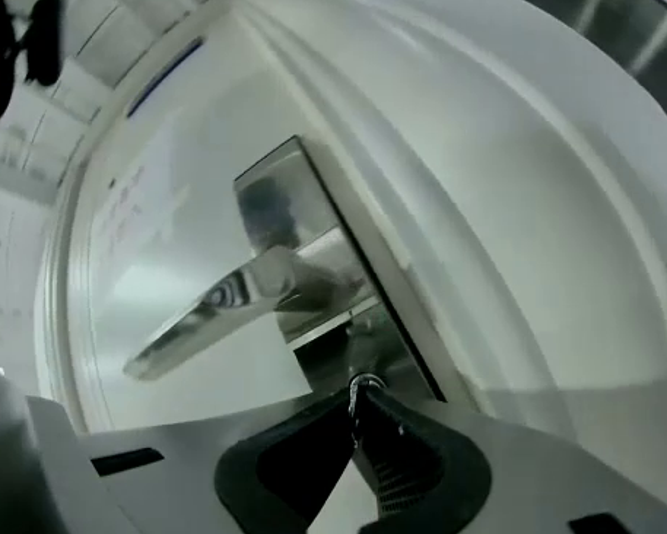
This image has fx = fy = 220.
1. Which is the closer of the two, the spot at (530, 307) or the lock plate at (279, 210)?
The spot at (530, 307)
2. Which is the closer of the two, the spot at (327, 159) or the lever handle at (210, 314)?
The lever handle at (210, 314)
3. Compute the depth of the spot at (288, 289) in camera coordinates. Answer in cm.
10.0 cm
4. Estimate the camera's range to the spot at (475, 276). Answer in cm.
8.5 cm
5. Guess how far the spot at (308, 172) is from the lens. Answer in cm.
16.2 cm
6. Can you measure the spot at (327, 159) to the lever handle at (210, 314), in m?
0.134 m
